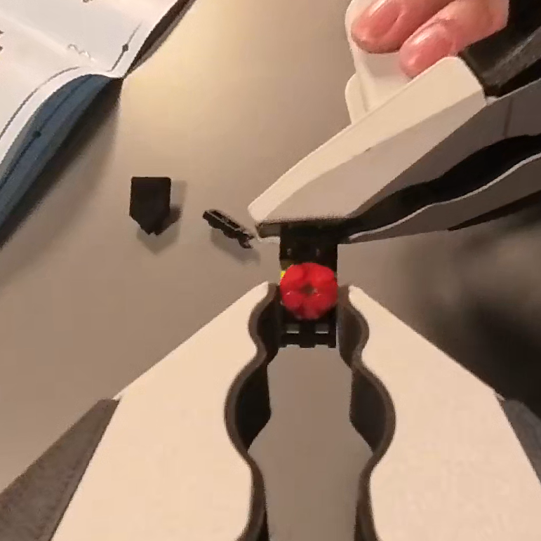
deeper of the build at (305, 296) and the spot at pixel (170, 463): build at (305, 296)
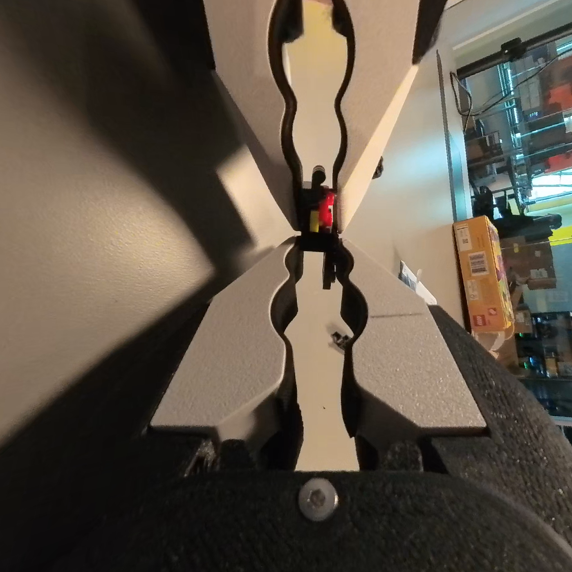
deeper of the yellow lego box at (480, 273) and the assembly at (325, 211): yellow lego box
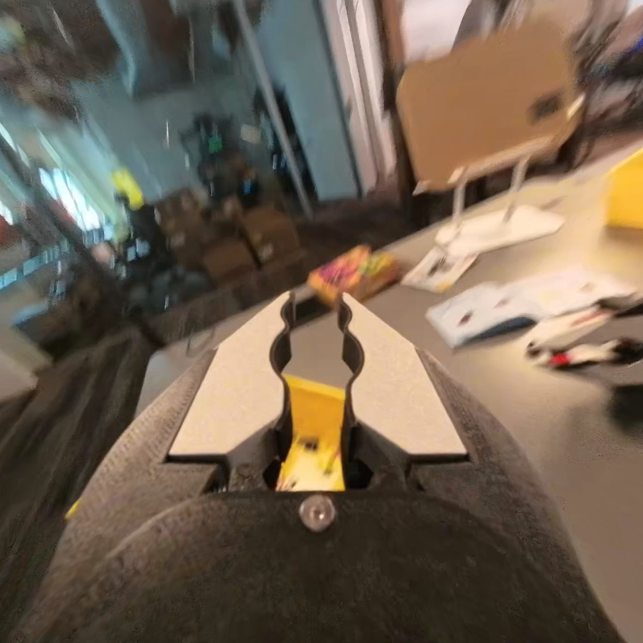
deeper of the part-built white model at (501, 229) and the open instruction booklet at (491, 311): part-built white model
